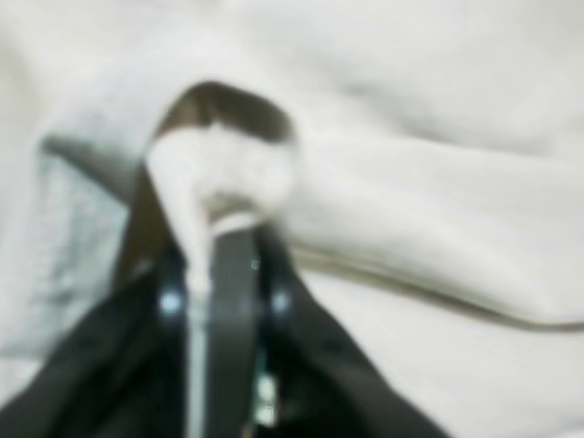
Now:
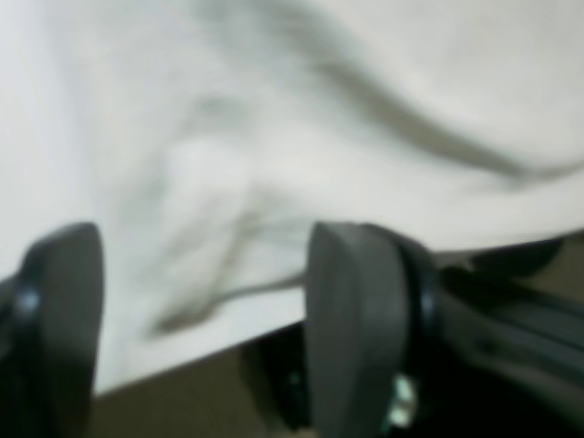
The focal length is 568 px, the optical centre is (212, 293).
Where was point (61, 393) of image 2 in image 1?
on the gripper
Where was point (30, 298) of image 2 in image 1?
moved
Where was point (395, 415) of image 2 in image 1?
moved
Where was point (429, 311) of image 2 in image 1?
on the gripper
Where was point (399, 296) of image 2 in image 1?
moved
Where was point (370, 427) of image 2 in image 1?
on the gripper
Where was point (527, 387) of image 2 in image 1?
on the gripper
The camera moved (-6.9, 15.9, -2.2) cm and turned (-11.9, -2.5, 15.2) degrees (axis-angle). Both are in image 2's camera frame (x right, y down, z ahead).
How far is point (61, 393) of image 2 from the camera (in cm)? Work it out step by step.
Same point in image 1: it moves with the camera, so can't triangulate
Depth ≈ 9.6 cm
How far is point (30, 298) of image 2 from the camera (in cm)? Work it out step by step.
Same point in image 1: it moved, so can't triangulate
Depth ≈ 8.6 cm
